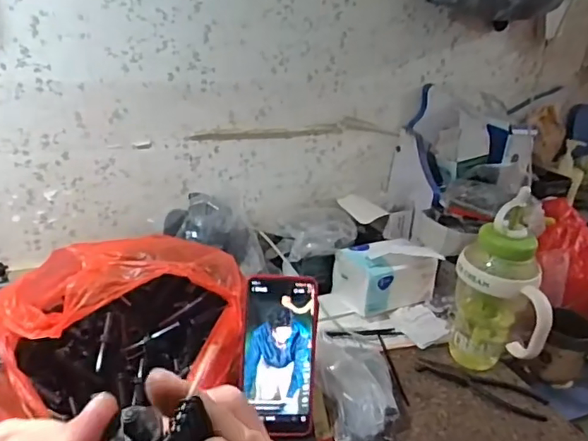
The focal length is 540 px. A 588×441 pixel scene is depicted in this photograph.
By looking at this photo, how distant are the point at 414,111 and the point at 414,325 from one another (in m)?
0.41

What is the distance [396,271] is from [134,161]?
1.434ft

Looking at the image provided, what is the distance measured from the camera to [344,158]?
99.1 centimetres

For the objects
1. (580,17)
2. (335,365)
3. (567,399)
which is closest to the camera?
(335,365)

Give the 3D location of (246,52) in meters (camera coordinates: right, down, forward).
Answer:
(-0.073, -0.256, 0.830)

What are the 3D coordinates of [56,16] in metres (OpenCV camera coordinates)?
(-0.304, -0.262, 0.700)

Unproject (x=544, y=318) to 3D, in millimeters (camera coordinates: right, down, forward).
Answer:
(318, 124, 685)

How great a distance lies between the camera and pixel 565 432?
2.280ft

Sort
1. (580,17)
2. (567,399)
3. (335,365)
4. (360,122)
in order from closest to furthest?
(335,365), (567,399), (360,122), (580,17)

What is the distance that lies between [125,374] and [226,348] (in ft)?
0.42

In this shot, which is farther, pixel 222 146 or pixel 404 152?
pixel 404 152

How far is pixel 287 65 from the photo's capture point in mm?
862

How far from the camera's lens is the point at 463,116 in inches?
41.05

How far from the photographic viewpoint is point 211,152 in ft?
2.87

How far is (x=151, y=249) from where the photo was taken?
652mm

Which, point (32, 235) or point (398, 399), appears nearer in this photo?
point (398, 399)

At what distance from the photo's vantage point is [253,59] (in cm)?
83.8

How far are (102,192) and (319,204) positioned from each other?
1.288 ft

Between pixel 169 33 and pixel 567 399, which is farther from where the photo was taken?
pixel 567 399

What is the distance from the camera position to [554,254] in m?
0.90

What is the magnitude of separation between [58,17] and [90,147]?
0.18 meters

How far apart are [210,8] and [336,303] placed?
0.49m

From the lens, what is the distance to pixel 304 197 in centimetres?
101.4
